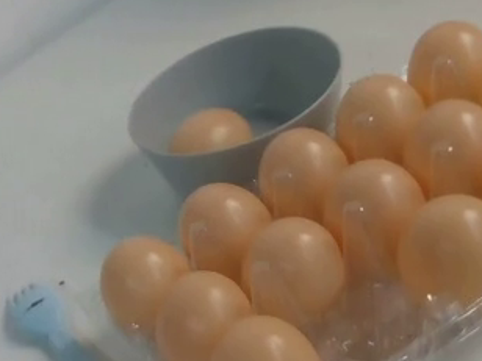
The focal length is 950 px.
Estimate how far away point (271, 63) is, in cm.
56.5
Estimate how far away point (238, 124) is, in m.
0.52
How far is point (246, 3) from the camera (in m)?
0.73
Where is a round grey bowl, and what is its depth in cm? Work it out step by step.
Location: (277, 75)
Edges: (157, 167), (329, 37)
Size in pixels = √((329 − 157)² + (167 − 37)²) = 216 px
Actual size ≈ 12.1 cm
Distance = focal length × actual size / size in pixels = 950 × 12.1 / 216 = 53.2 cm
